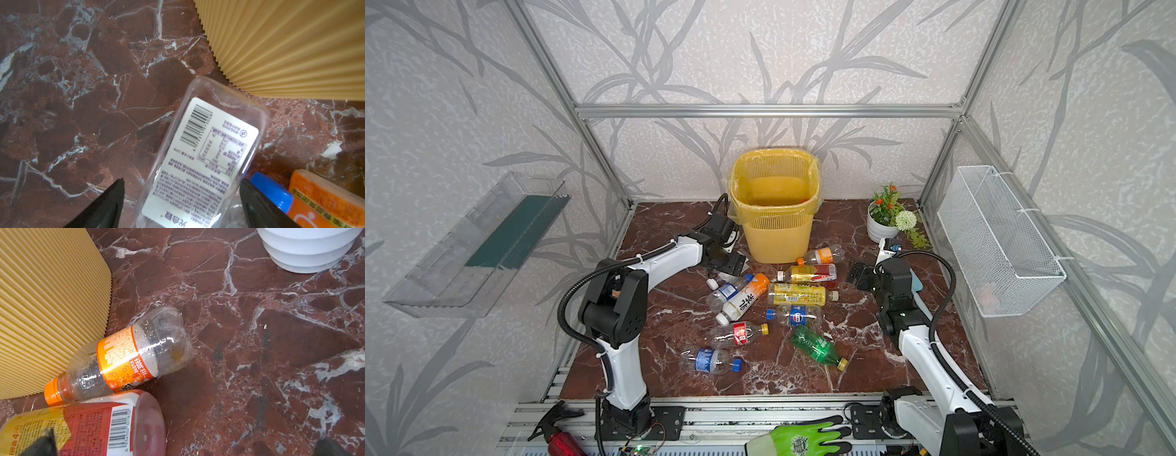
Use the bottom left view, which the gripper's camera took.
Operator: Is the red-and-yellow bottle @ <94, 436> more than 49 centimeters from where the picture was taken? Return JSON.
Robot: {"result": false}
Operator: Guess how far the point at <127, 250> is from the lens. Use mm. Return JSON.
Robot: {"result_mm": 419}
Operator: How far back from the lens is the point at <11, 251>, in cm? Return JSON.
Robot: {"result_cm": 20.9}
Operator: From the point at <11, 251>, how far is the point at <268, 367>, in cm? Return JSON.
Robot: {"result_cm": 25.0}
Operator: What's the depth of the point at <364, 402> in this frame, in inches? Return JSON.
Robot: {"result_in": 9.4}
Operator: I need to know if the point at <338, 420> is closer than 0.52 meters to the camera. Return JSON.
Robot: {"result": true}
